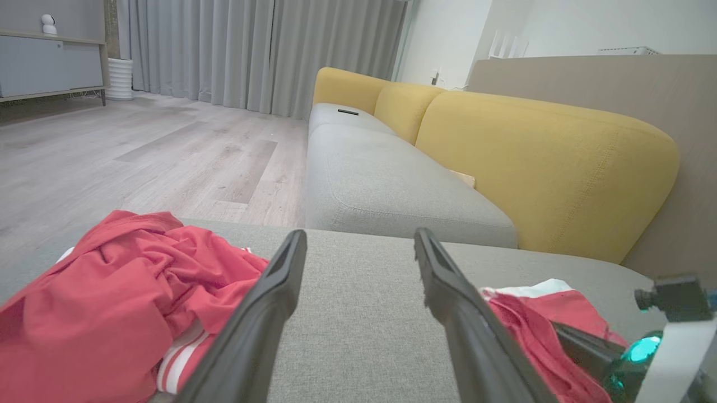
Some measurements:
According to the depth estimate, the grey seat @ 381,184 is 73.4 centimeters from the camera.
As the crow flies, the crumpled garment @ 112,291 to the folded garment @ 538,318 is 33.3 centimeters.
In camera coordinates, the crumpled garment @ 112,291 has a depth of 16.6 centimeters.
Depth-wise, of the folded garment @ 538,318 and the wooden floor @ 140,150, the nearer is the folded garment.
